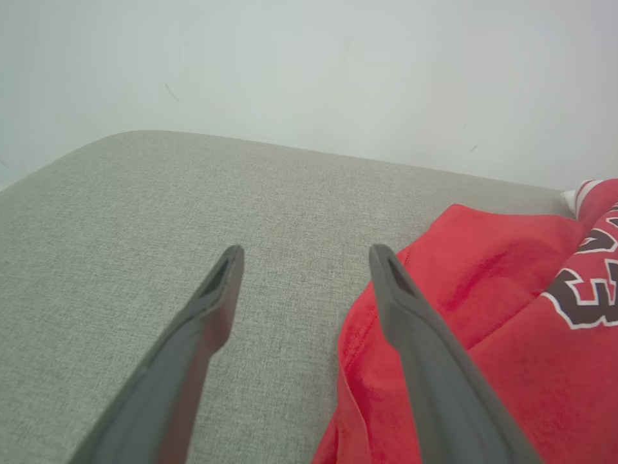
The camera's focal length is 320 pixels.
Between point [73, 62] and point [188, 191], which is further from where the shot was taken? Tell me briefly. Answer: Of the pair point [188, 191] and point [73, 62], the one farther out is point [73, 62].
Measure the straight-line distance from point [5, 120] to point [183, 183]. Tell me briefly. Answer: Point [5, 120] and point [183, 183] sit about 65.4 cm from each other.
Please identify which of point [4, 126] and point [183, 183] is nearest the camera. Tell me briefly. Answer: Between point [4, 126] and point [183, 183], the one that comes first in depth is point [183, 183].
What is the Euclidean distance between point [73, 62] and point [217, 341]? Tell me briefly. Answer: From point [73, 62] to point [217, 341] it is 74.4 cm.
